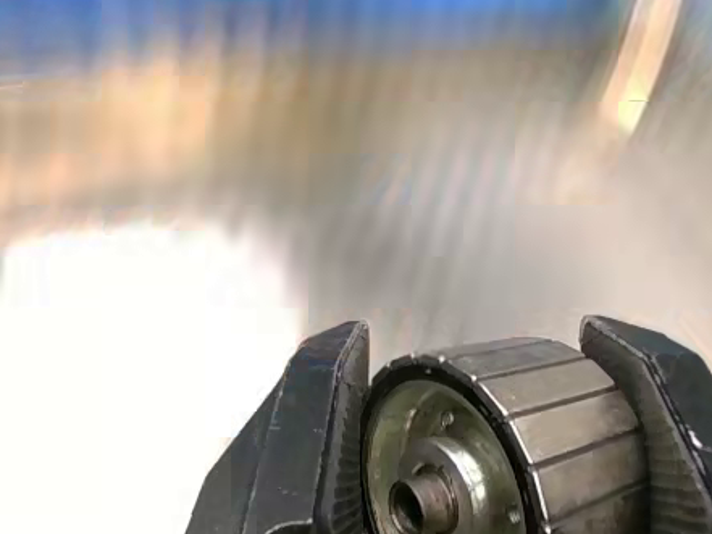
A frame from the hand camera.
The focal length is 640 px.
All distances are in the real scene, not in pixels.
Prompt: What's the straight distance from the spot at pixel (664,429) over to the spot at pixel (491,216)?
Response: 201 millimeters

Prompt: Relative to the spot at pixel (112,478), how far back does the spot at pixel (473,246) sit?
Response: 86 millimeters

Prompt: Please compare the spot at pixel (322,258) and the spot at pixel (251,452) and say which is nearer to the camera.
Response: the spot at pixel (251,452)

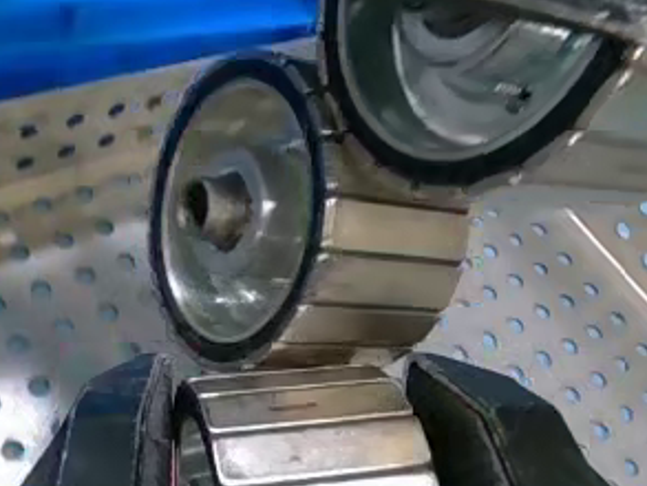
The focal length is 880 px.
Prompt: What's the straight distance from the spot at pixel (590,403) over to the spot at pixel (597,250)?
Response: 70 millimeters

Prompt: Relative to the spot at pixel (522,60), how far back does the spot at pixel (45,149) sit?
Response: 173 millimeters

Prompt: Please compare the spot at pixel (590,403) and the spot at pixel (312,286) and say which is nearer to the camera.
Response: the spot at pixel (312,286)

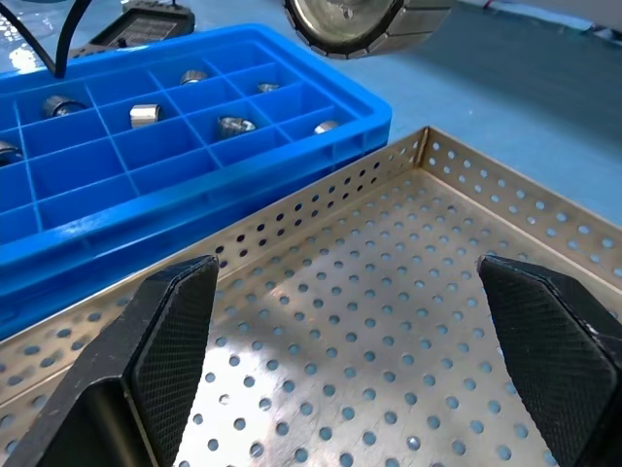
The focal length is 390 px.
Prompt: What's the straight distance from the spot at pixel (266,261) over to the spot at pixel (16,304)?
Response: 135 millimeters

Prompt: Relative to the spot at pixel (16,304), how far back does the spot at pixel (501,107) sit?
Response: 205 millimeters

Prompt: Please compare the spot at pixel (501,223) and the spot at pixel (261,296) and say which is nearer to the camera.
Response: the spot at pixel (261,296)

